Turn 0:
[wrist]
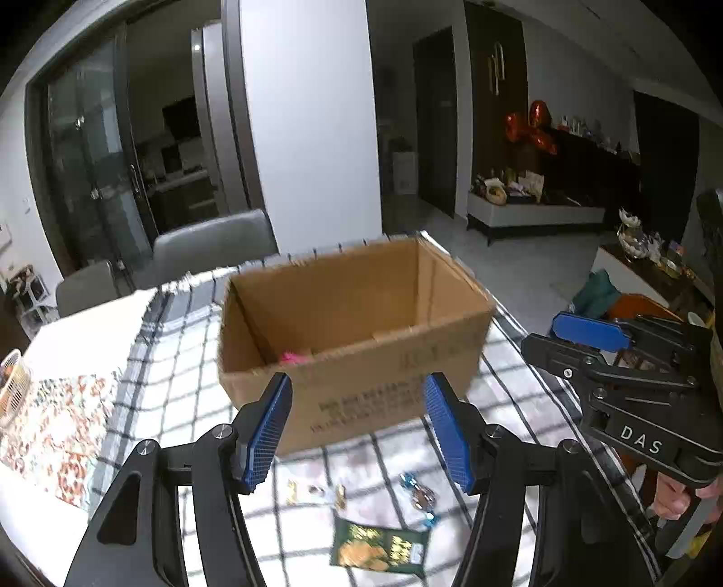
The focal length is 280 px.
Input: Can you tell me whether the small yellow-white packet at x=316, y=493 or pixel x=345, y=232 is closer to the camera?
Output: The small yellow-white packet at x=316, y=493
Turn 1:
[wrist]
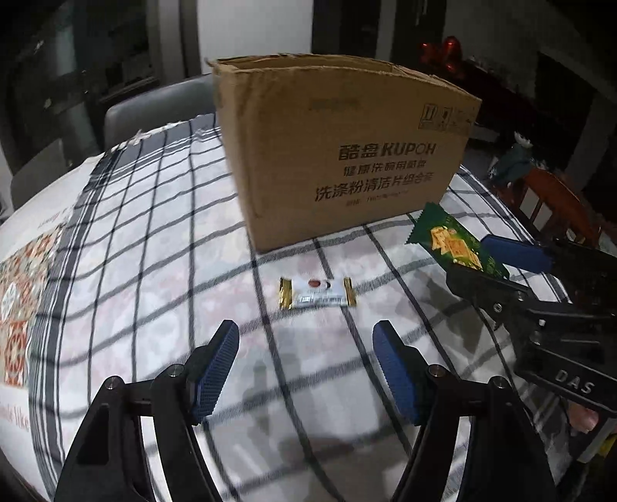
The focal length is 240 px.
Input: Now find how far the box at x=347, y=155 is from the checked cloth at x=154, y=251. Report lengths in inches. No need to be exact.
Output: Roughly 8 inches
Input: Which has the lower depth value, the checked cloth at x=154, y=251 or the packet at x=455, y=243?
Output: The packet
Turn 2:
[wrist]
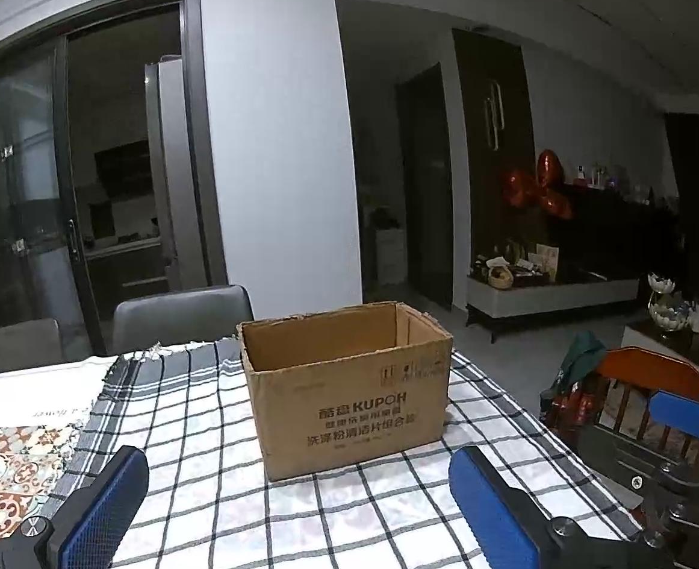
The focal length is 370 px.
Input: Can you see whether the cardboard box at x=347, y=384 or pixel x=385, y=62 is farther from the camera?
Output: Pixel x=385, y=62
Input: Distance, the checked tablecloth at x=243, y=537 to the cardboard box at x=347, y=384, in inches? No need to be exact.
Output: Roughly 8 inches
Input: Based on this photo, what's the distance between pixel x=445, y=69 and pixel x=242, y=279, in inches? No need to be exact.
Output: Roughly 91 inches
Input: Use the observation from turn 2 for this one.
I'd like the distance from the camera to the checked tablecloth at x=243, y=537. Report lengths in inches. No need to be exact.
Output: Roughly 12 inches
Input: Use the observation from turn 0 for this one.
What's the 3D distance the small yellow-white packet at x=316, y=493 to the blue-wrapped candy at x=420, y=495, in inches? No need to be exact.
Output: Roughly 4 inches
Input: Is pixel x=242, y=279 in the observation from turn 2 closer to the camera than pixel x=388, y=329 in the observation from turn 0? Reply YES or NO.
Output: NO
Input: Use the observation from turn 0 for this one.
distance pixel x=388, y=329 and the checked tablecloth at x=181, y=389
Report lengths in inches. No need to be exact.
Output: Roughly 13 inches
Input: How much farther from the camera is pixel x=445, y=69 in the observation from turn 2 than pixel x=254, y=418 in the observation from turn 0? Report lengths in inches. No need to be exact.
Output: 96 inches
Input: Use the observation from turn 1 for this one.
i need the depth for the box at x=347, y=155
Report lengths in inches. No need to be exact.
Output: Roughly 6 inches
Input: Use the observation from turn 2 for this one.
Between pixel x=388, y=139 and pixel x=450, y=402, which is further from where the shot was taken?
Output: Pixel x=388, y=139
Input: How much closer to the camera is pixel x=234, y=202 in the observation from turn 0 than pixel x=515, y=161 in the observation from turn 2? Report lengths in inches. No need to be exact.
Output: 48 inches
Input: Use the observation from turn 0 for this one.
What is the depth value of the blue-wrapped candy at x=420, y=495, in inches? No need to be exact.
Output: Roughly 9 inches
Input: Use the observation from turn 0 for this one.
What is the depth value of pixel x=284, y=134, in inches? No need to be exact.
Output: Roughly 43 inches
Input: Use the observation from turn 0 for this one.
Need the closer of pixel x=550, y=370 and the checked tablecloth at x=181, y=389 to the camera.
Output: Pixel x=550, y=370
